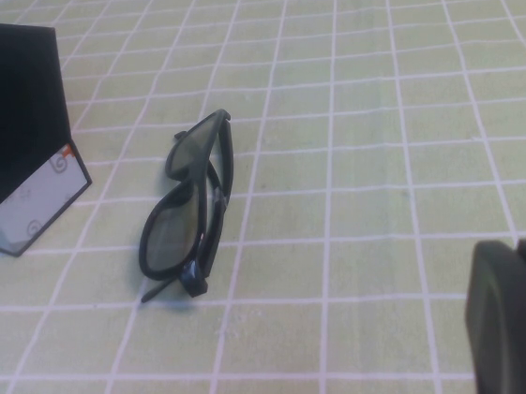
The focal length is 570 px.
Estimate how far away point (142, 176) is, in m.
0.37
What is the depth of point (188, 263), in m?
0.29
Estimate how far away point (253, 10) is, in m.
0.53
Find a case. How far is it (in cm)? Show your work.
Location: (37, 197)
Opposite edges: (45, 27), (45, 229)
Span in pixels = 229 - 27 = 202 px
True span ~ 11.9 cm
Depth = focal length * true span / span in pixels = 570 * 11.9 / 202 = 33.6 cm
